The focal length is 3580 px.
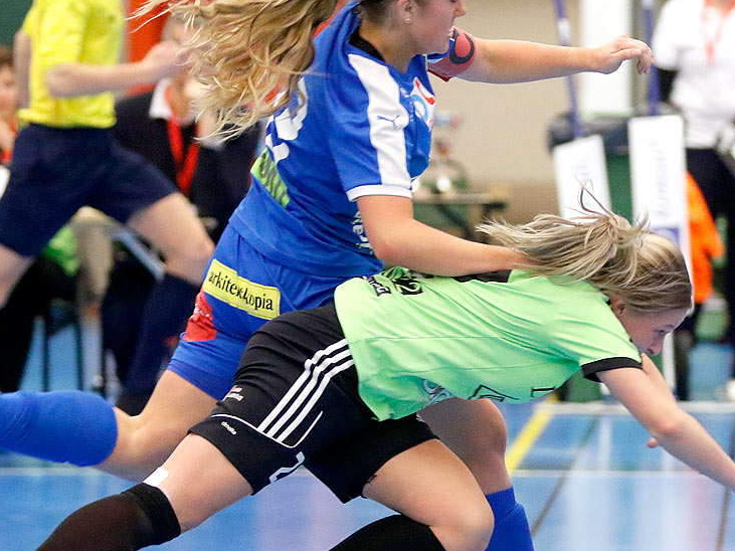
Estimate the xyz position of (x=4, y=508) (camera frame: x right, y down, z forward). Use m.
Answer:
(-1.15, 0.74, 11.36)

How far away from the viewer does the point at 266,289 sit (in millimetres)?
7324

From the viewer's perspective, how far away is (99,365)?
58.8 feet

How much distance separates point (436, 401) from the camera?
713cm

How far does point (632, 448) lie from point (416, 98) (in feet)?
22.2

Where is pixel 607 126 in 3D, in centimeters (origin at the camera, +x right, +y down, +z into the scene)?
(111, -69, 1655)

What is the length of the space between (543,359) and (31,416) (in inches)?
47.8

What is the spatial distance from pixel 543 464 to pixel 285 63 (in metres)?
6.24

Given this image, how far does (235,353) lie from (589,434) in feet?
22.9

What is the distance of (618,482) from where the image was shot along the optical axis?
40.1 ft

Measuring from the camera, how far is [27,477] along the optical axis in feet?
41.5

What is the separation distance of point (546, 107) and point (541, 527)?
80.8 feet

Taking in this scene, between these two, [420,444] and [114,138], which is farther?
[114,138]

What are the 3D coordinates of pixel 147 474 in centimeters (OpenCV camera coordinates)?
(-48, 44, 786)

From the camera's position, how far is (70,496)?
11746mm

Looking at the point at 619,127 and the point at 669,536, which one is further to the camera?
the point at 619,127

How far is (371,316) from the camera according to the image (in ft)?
22.2

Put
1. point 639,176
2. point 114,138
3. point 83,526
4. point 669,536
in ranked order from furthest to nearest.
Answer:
point 639,176
point 114,138
point 669,536
point 83,526

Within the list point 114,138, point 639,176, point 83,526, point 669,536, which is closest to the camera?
point 83,526

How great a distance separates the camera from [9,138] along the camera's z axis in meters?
15.1

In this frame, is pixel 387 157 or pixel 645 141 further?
pixel 645 141

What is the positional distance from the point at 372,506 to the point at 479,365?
4.72m

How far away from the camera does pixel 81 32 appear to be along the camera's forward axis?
12005 millimetres
